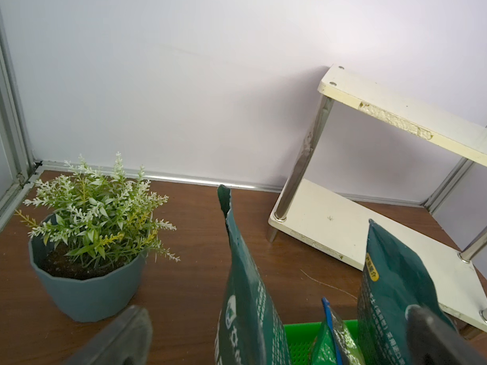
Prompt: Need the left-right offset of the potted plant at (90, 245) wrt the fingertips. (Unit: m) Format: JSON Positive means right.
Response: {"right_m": -0.206}

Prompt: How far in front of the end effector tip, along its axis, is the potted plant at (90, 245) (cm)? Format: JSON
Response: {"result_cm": 16.4}

